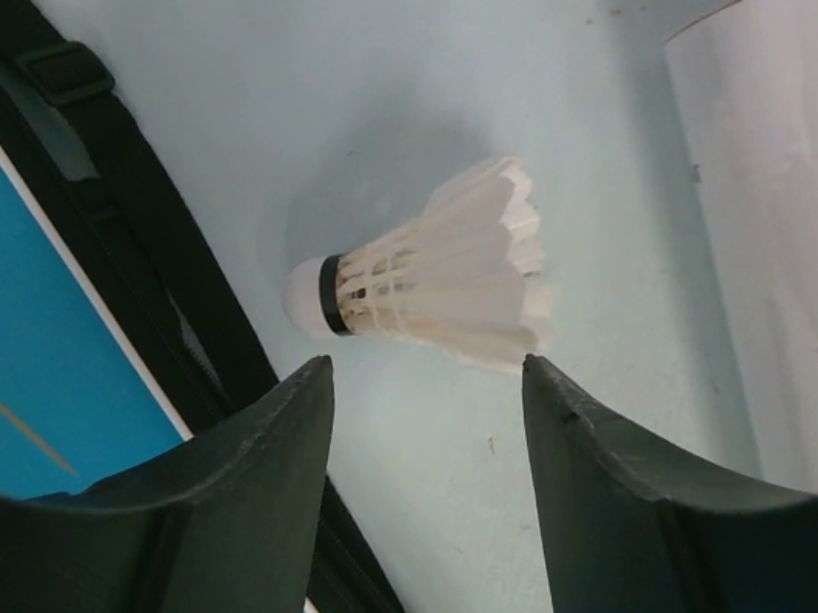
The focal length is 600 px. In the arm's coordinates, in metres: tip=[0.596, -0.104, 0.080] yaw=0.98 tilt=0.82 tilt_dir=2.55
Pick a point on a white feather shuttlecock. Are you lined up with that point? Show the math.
White feather shuttlecock: pixel (429, 273)
Spot straight below the gripper: (427, 354)
Error right in the picture ~ 0.000 m
Error up in the picture ~ 0.024 m
Picture right, in the arm's axes = (cos(yaw), sin(yaw)) = (cos(0.98), sin(0.98)) = (0.557, 0.830)
Picture up, in the arm's axes = (-sin(yaw), cos(yaw)) = (-0.830, 0.557)
Move = error right * picture right + error up * picture up = 0.000 * (0.557, 0.830) + 0.024 * (-0.830, 0.557) = (-0.020, 0.013) m
Target = tip + move = (0.596, -0.104) + (-0.020, 0.013) = (0.576, -0.091) m
Distance to move = sqrt((-0.020)**2 + 0.013**2) = 0.024 m
Lined up (within 0.02 m)? 0.024 >= 0.02, so no
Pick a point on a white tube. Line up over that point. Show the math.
White tube: pixel (798, 204)
Spot straight below the gripper: (427, 354)
Error right in the picture ~ 0.096 m
Error up in the picture ~ 0.042 m
Picture right, in the arm's axes = (cos(yaw), sin(yaw)) = (cos(0.98), sin(0.98)) = (0.557, 0.830)
Picture up, in the arm's axes = (-sin(yaw), cos(yaw)) = (-0.830, 0.557)
Move = error right * picture right + error up * picture up = 0.096 * (0.557, 0.830) + 0.042 * (-0.830, 0.557) = (0.019, 0.103) m
Target = tip + move = (0.596, -0.104) + (0.019, 0.103) = (0.615, -0.001) m
Distance to move = sqrt(0.019**2 + 0.103**2) = 0.105 m
Lined up already (within 0.02 m)? 0.105 >= 0.02, so no
